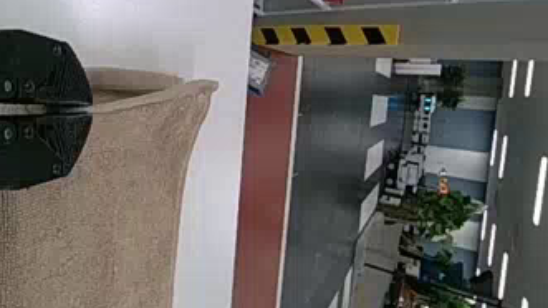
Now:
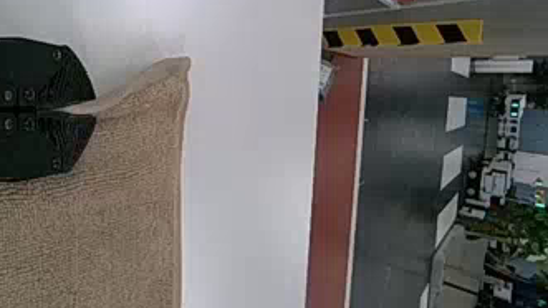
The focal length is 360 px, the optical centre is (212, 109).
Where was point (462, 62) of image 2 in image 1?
[385, 63]
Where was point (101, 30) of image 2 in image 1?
[23, 6]
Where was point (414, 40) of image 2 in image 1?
[342, 40]
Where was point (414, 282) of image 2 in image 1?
[340, 265]
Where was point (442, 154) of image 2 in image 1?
[366, 148]
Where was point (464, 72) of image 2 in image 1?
[386, 72]
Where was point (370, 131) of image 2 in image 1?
[303, 125]
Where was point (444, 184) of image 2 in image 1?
[367, 175]
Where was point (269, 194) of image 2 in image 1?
[196, 177]
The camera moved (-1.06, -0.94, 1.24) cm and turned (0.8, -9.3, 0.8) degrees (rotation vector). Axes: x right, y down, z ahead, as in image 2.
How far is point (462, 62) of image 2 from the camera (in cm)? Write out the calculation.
Same point in image 1: (385, 63)
Lens distortion: small
With the camera's turn undone = (385, 63) rotated by (-0.8, 9.3, -0.8) degrees = (463, 61)
Disparity in x = 463 - 462 = 1 px, too small to triangulate
Estimated depth ≈ 616.3 cm
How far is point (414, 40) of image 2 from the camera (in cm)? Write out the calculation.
Same point in image 1: (342, 40)
Lens distortion: small
With the camera's turn undone = (342, 40) rotated by (-0.8, 9.3, -0.8) degrees = (411, 38)
Disparity in x = 411 - 414 = -3 px, too small to triangulate
Estimated depth ≈ 173.4 cm
